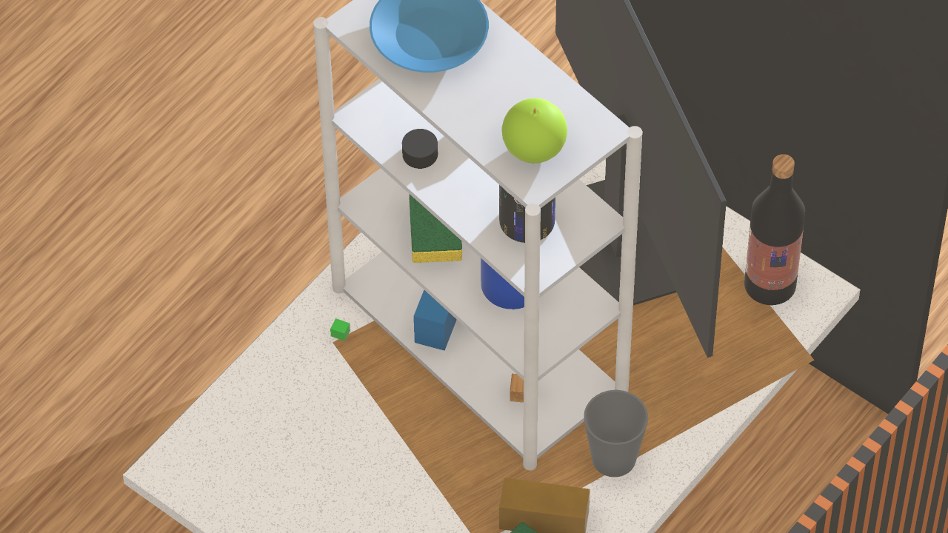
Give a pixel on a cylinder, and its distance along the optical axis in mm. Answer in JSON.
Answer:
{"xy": [420, 148], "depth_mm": 4796}

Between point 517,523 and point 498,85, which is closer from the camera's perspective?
point 498,85

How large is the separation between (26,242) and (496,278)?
1.38 m

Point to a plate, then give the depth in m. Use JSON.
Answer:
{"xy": [429, 32], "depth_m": 4.673}

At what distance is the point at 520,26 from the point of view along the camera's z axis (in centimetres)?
626.1

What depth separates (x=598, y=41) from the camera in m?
5.06

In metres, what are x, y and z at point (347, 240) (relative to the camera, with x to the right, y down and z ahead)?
(-0.213, -0.044, 6.008)

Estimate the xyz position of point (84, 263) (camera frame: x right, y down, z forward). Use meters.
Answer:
(-0.654, -0.004, 5.985)

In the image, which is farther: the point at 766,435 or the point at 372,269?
the point at 766,435

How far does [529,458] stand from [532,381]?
202 millimetres

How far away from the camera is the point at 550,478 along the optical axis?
16.483ft

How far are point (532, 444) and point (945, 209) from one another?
781 mm

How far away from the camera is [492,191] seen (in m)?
4.79

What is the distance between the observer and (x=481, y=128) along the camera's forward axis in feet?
15.06

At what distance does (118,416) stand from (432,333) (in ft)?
2.93

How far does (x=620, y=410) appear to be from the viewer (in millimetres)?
5004

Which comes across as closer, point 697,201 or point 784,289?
point 697,201

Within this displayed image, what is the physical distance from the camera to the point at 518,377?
199.69 inches

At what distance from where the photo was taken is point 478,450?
5.05m
